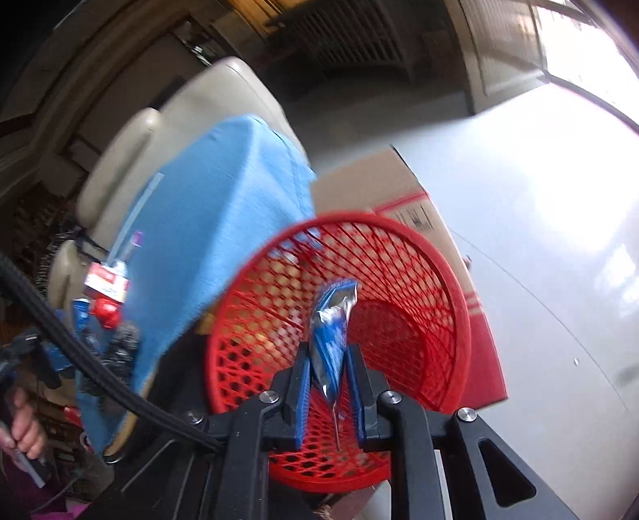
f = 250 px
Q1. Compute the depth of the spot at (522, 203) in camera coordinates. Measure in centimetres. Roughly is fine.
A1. 66

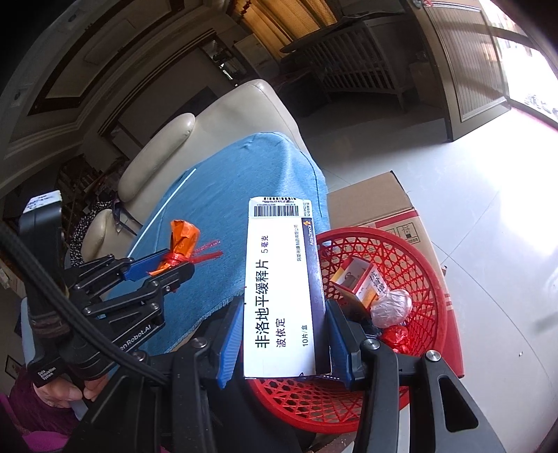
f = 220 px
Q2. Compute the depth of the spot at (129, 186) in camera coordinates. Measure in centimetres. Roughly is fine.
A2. 78

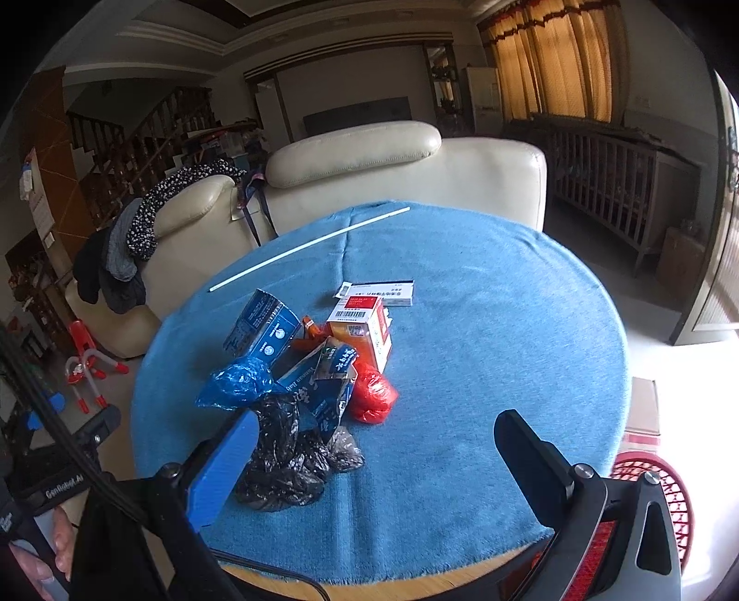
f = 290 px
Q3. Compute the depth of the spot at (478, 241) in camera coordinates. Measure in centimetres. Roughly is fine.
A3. 53

